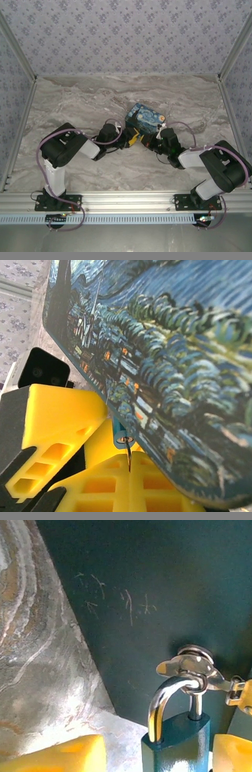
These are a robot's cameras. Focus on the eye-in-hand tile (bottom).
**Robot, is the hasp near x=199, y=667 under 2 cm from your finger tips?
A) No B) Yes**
A

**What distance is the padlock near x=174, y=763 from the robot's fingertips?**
1.2 cm

